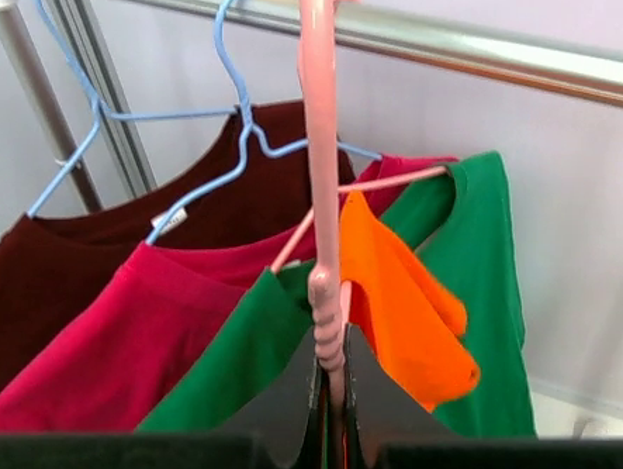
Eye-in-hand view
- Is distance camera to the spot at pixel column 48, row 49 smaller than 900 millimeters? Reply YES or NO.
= YES
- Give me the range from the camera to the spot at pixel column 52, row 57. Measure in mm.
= 627
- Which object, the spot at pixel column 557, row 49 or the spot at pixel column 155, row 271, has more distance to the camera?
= spot at pixel column 155, row 271
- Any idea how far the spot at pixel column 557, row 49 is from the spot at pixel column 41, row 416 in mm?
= 331
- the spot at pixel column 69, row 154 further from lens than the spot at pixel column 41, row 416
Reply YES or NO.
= YES
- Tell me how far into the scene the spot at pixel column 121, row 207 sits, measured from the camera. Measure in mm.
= 441
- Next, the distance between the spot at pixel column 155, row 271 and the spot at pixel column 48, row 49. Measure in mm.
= 413
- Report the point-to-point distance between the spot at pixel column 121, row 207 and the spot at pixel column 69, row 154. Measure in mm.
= 82
